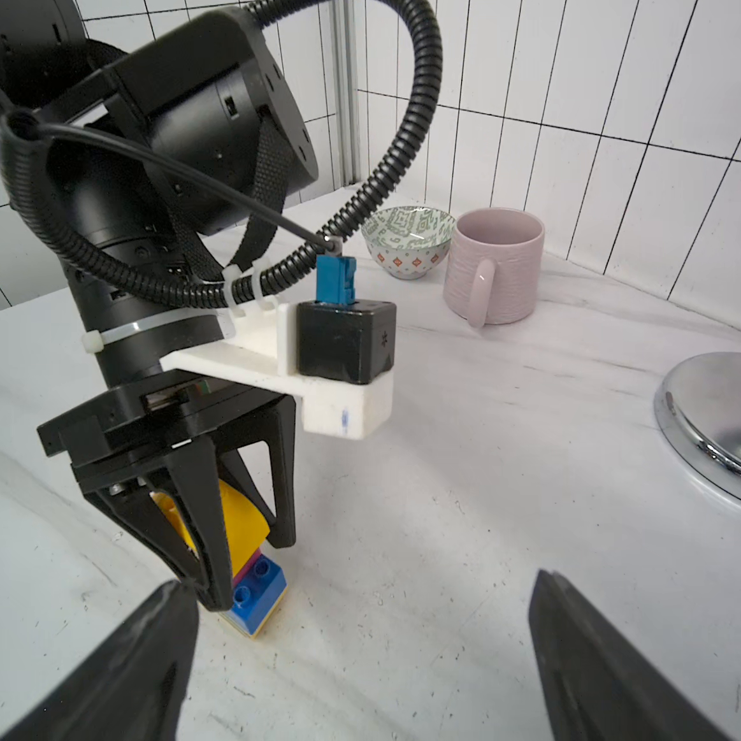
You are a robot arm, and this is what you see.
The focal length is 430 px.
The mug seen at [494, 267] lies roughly 35 centimeters from the fingertips.
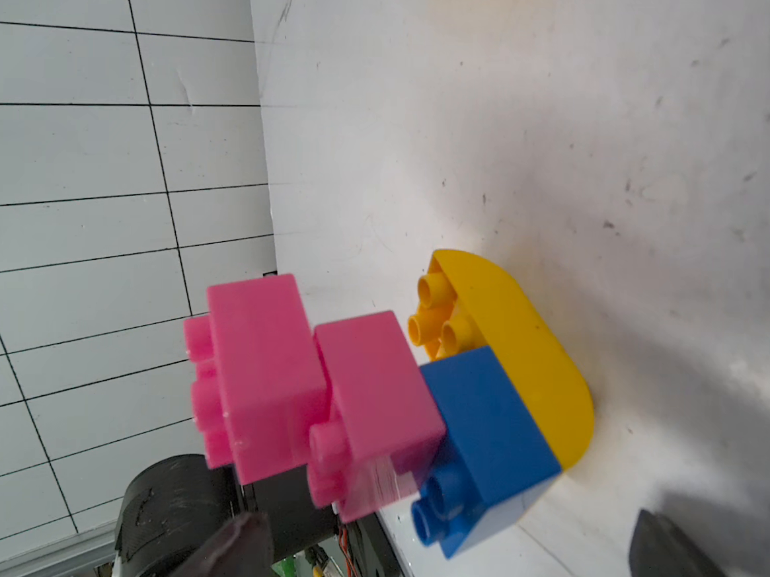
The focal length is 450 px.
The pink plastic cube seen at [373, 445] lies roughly 3 centimeters from the fingertips.
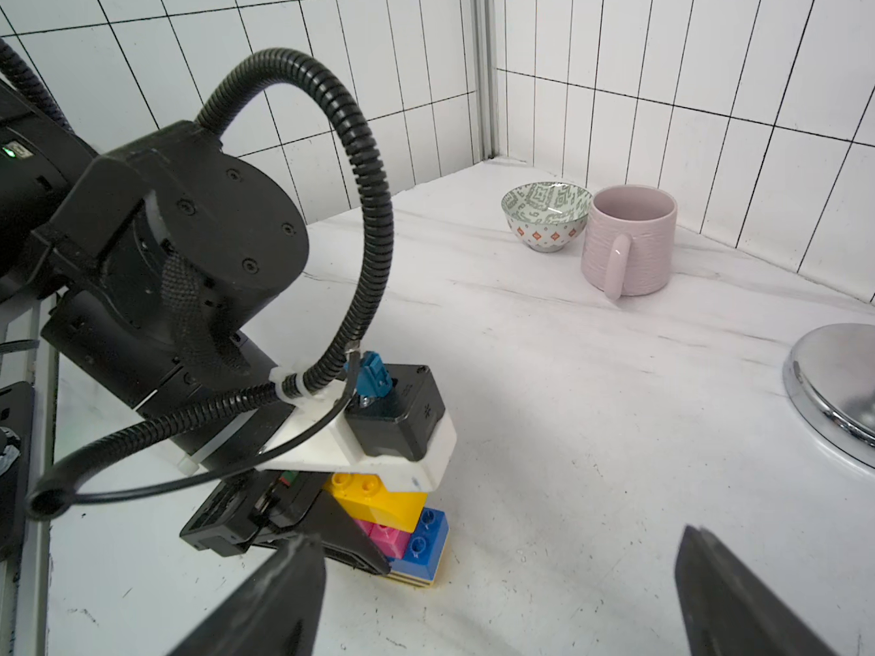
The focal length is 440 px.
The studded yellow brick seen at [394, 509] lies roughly 16 centimeters from the fingertips.
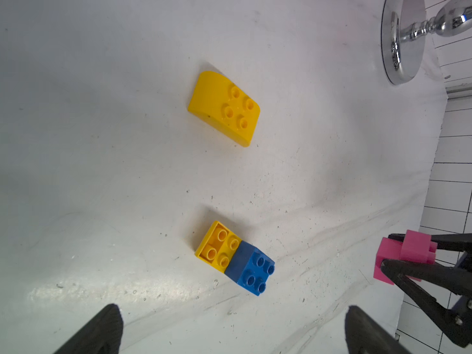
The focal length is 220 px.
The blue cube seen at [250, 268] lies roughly 9 centimeters from the fingertips.
